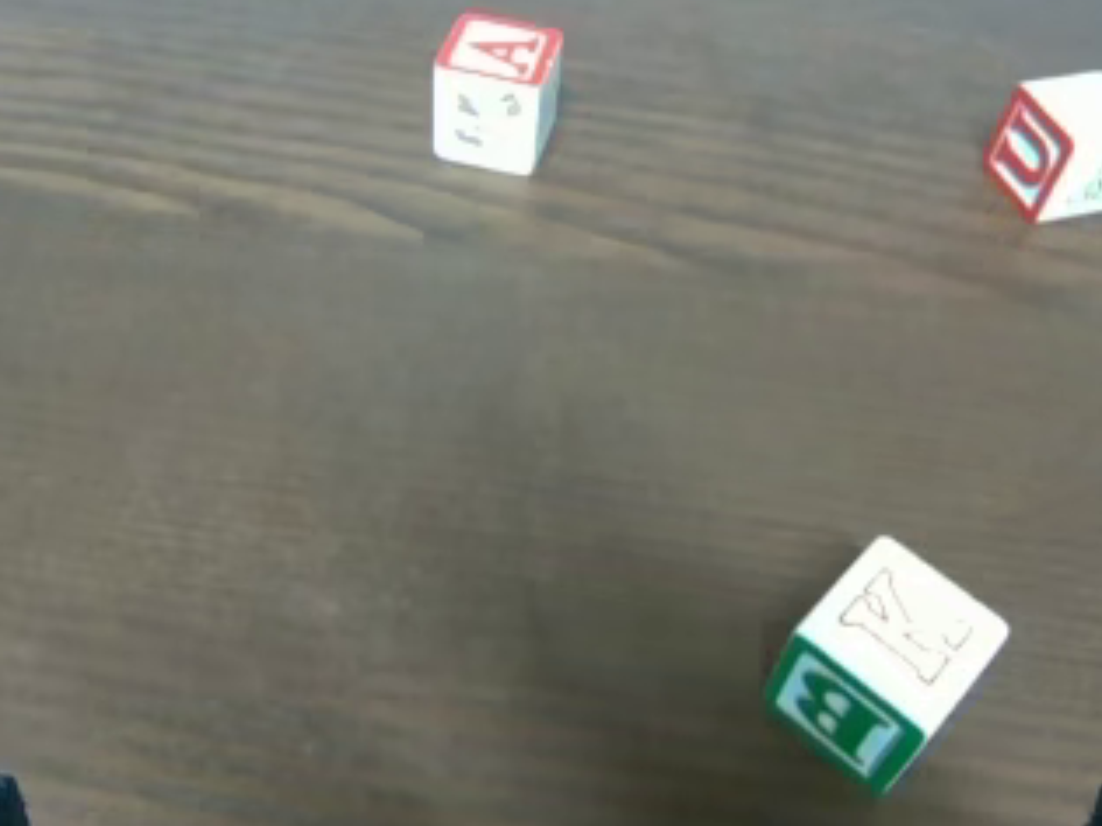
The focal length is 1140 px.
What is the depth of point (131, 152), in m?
0.321
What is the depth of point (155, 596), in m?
0.234
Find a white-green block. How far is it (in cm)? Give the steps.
Location: (897, 642)
Endpoints: (816, 743), (945, 582)
Apparent size = sqrt((945 - 816)^2 + (743 - 582)^2) = 206 px
True size ≈ 4.0 cm
Distance from the camera = focal length * true size / apparent size = 1140 * 4.0 / 206 = 22.1 cm
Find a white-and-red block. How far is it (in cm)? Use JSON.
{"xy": [1075, 138], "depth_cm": 31.0}
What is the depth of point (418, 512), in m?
0.252
